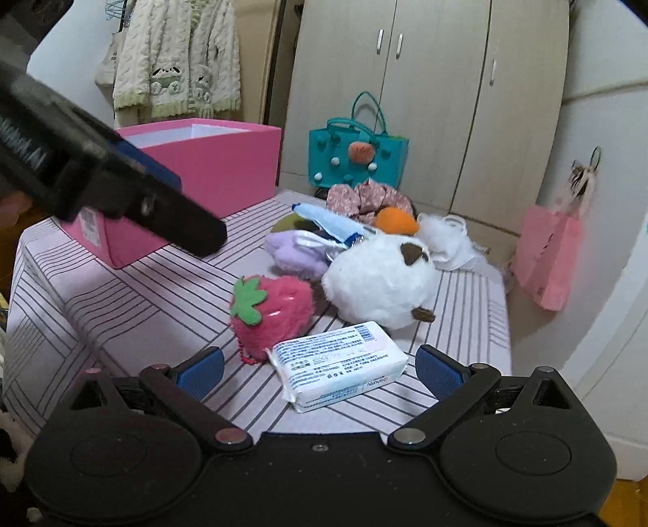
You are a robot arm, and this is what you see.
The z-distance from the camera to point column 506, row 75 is 0.744 m.
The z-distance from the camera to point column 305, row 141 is 1.094 m.
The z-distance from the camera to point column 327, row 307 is 0.254 m.
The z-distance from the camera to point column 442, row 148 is 0.968 m.
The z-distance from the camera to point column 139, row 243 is 0.259 m.
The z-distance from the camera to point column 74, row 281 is 0.216 m.
